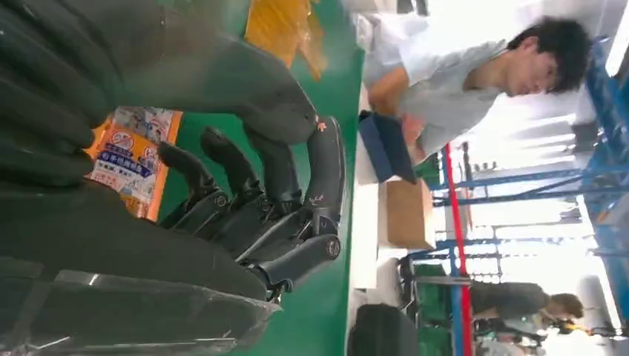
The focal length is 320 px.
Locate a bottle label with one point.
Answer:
(133, 159)

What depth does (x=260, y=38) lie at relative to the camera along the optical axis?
1.595ft

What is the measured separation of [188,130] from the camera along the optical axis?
1.211ft
